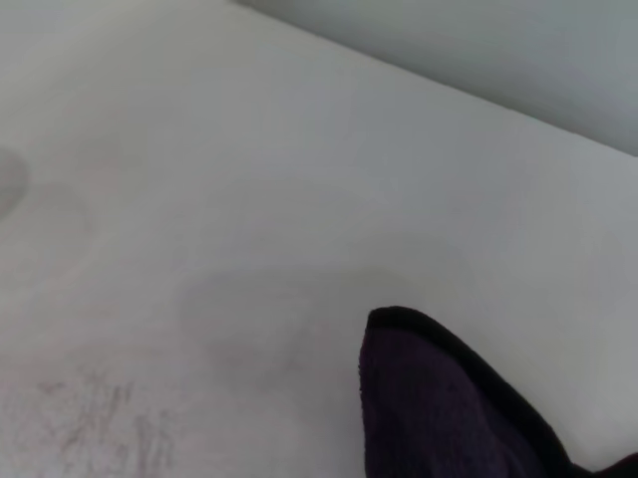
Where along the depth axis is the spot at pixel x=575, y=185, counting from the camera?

0.358 m

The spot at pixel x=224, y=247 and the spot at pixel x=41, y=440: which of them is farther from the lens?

the spot at pixel x=224, y=247

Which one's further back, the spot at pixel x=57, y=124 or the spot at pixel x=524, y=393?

the spot at pixel x=57, y=124

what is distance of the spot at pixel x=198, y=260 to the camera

0.321 m

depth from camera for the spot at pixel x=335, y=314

0.302 m

